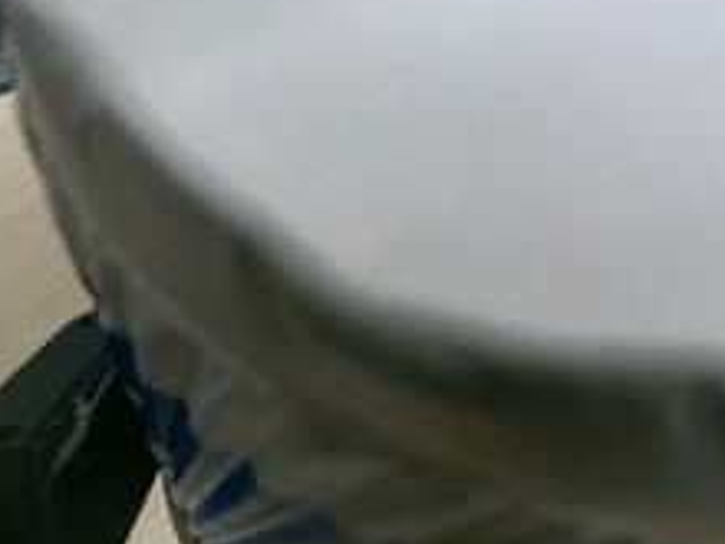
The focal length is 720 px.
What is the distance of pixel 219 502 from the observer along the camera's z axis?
7.3cm

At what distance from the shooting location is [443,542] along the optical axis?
0.213 feet

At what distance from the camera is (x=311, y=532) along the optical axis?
0.224 ft

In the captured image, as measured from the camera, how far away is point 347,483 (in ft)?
0.212

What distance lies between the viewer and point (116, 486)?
0.256ft

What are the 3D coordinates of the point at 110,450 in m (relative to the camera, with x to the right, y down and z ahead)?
(-0.028, 0.020, 0.077)

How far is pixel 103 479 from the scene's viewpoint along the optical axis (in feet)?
0.246

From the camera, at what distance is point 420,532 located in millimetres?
65

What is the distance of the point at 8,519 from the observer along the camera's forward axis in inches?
2.47

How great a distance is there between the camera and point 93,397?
0.075m
